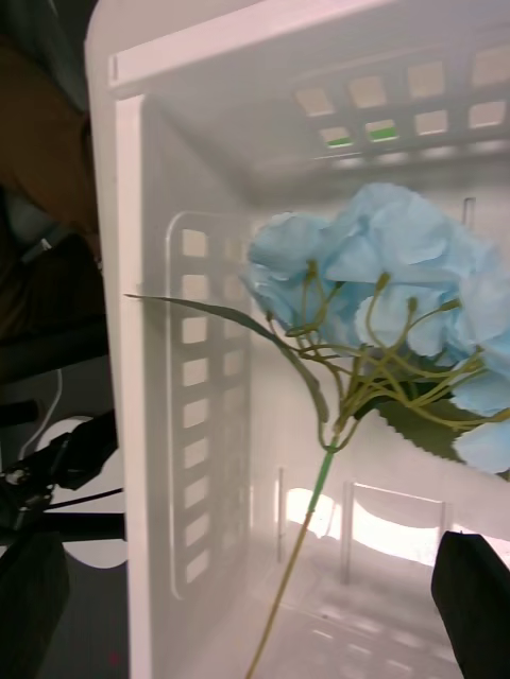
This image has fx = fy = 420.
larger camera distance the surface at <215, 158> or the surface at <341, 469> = surface at <341, 469>
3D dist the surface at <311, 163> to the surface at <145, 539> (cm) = 23.6
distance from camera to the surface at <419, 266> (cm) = 17.2
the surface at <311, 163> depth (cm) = 25.0
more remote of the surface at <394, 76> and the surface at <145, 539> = surface at <145, 539>
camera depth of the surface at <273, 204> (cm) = 27.4
